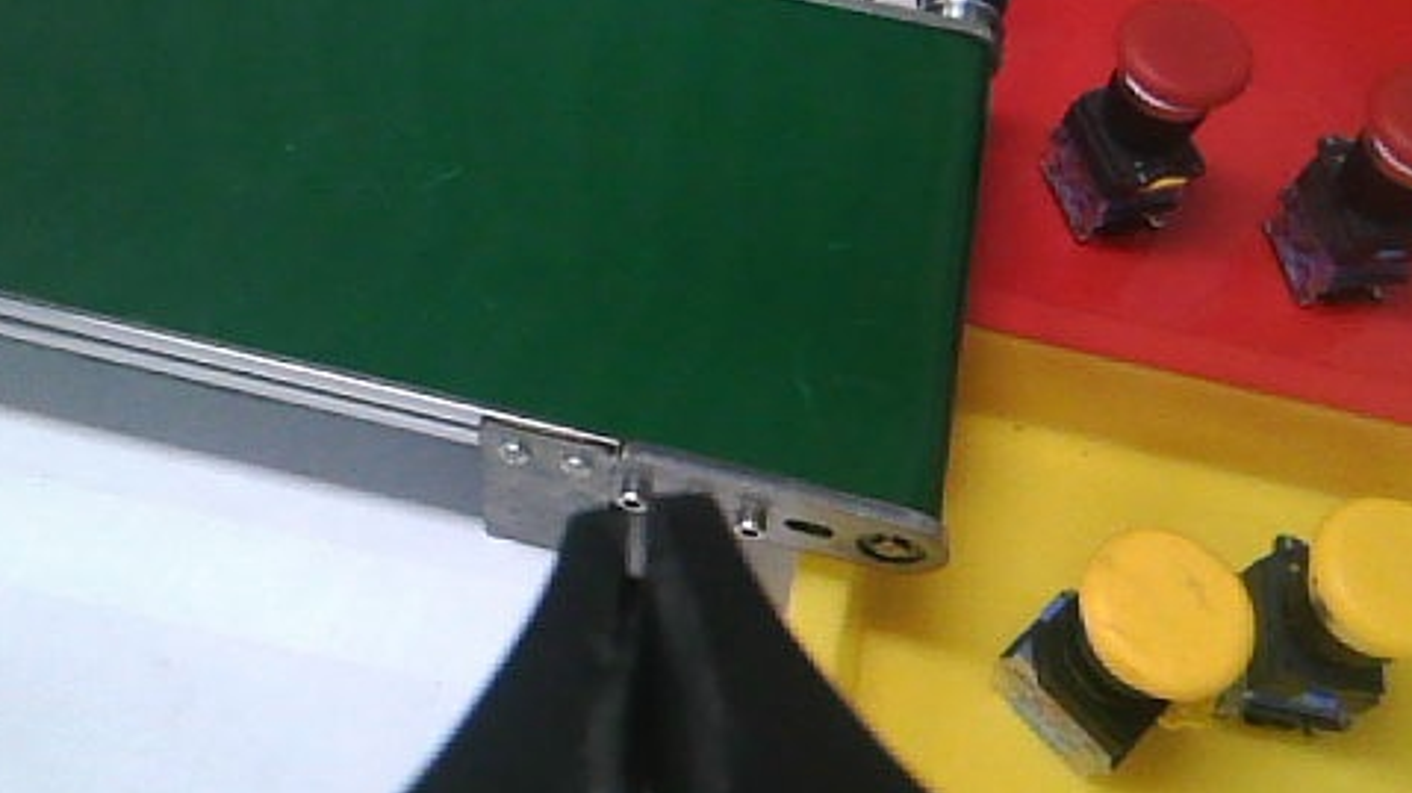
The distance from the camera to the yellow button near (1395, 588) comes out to 32.9 cm.
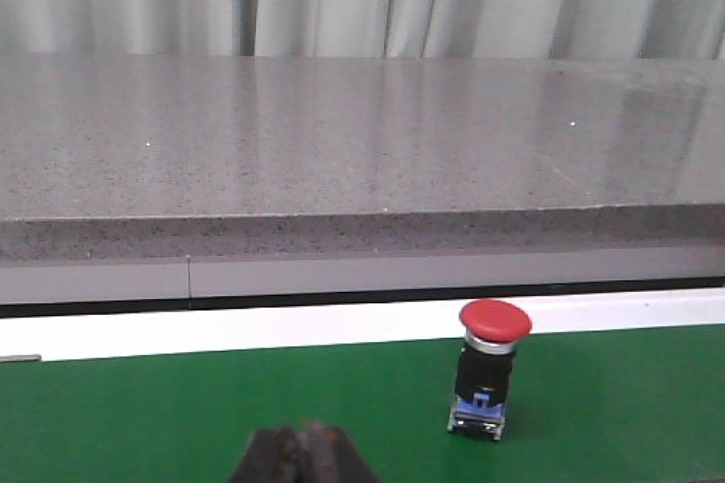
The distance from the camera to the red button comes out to 37.7 cm.
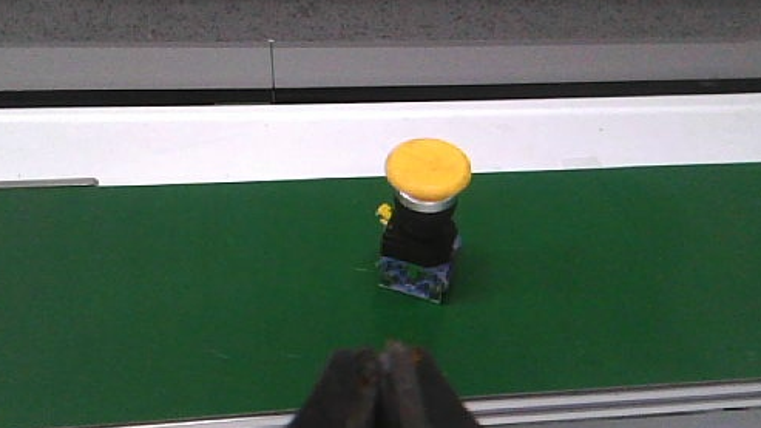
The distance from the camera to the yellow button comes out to 32.8 cm.
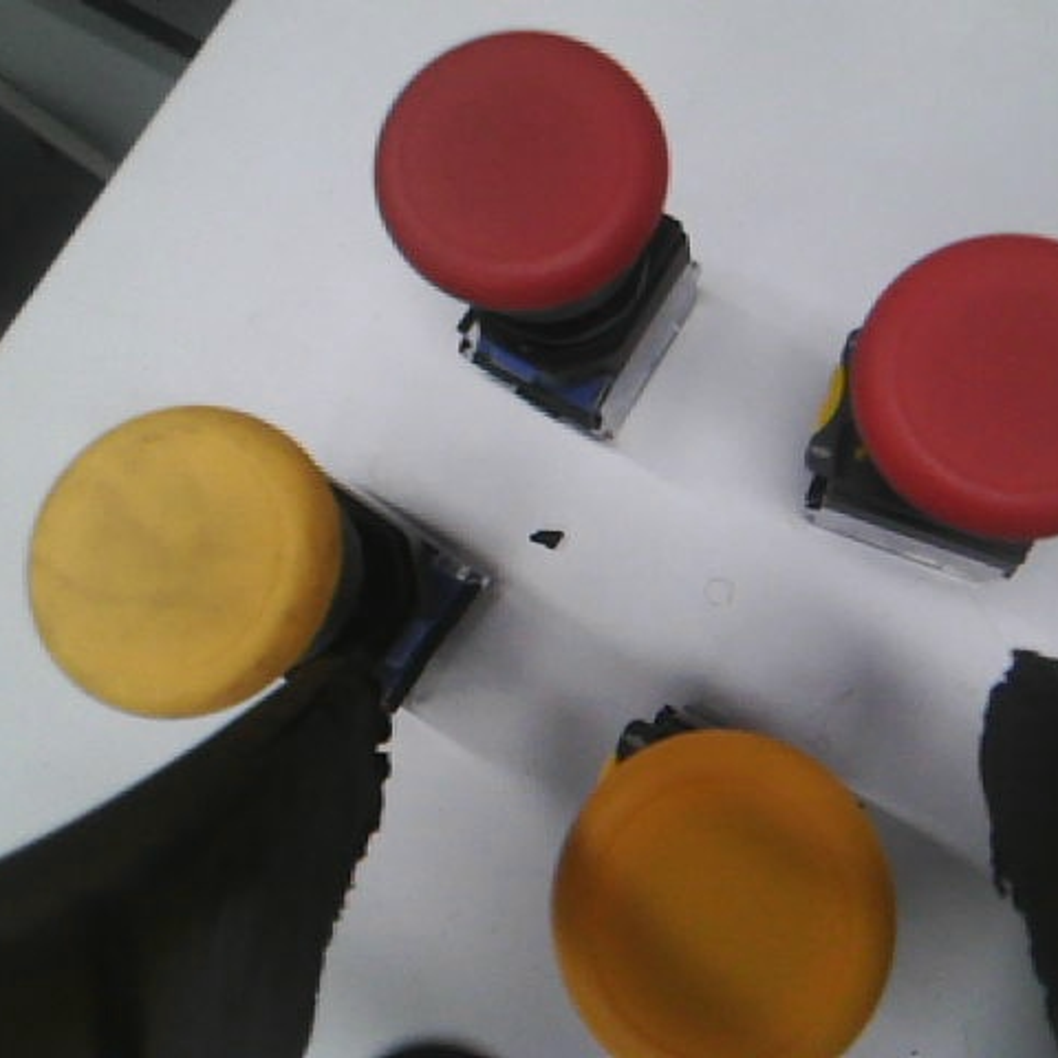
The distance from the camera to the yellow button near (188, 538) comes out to 13.0 cm.
